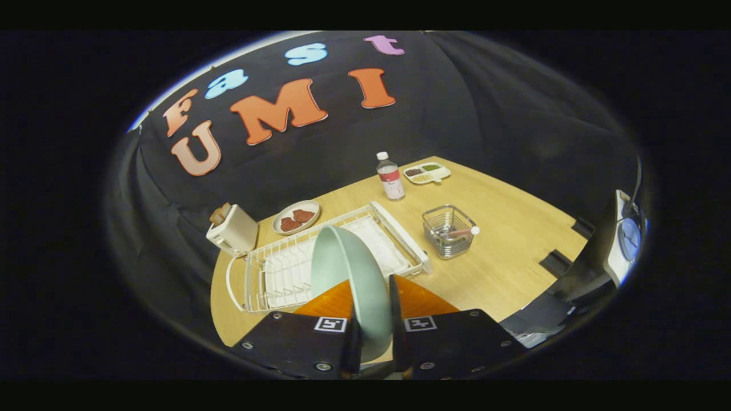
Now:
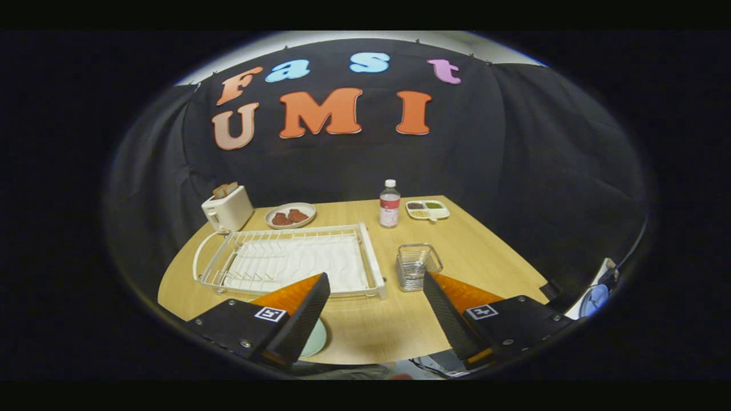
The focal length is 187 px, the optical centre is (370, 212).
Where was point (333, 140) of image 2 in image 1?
[303, 132]
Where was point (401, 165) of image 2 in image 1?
[382, 137]
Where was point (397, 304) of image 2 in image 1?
[446, 275]
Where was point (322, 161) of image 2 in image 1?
[304, 155]
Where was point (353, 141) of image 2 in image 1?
[325, 128]
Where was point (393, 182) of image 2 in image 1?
[384, 154]
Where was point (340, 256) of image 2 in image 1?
[366, 241]
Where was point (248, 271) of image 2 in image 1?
[284, 285]
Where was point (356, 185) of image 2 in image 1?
[346, 168]
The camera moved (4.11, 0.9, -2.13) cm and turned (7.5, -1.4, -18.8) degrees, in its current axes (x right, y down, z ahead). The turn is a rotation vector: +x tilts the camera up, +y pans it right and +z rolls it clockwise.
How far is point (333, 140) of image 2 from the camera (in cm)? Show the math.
Same point in image 1: (303, 132)
Lens distortion: too large to triangulate
Depth: about 75.2 cm
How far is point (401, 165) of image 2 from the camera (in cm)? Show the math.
Same point in image 1: (382, 137)
Lens distortion: too large to triangulate
Depth: about 84.9 cm
